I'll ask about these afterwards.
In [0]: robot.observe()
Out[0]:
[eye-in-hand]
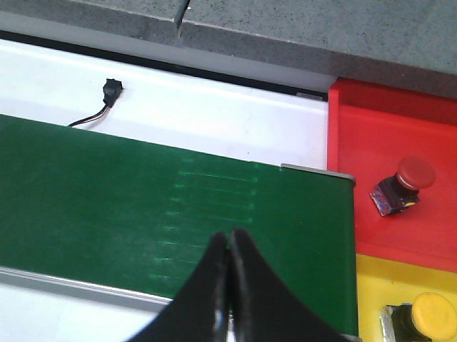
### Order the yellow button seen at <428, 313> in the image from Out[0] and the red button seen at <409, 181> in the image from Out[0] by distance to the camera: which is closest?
the yellow button

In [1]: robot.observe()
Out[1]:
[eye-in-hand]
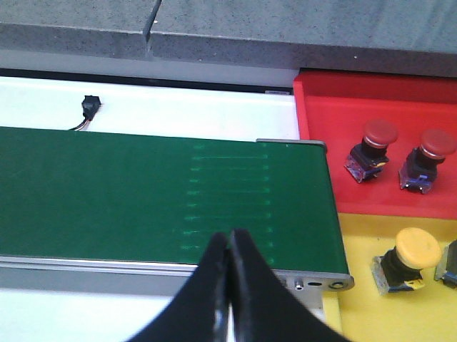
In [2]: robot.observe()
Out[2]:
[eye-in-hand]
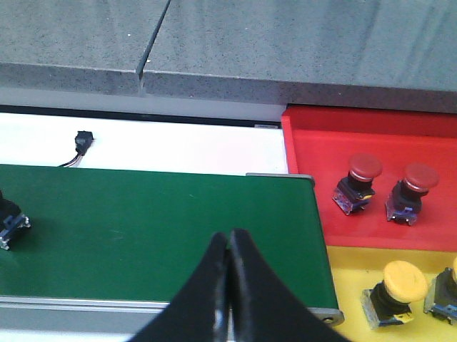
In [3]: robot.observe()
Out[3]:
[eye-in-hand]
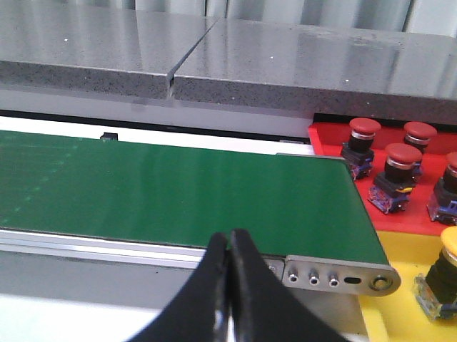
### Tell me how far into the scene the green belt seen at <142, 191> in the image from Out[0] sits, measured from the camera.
33.6 cm

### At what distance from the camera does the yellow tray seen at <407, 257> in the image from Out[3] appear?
34.6 cm

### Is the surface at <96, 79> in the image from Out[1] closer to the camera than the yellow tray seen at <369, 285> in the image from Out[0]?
no

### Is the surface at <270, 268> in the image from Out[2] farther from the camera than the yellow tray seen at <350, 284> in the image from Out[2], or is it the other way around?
the yellow tray seen at <350, 284> in the image from Out[2]

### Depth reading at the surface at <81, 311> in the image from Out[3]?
28.2 cm

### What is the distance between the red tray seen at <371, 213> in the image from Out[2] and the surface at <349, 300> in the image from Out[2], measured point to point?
12.7 cm

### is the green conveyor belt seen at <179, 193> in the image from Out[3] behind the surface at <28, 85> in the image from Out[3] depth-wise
no

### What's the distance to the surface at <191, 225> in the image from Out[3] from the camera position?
27.6 cm

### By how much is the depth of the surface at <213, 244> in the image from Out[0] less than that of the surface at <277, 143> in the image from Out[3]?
46.0 cm

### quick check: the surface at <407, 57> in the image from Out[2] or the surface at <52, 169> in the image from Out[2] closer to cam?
the surface at <52, 169> in the image from Out[2]

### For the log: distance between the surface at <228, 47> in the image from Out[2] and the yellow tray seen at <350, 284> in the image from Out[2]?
38.7 cm

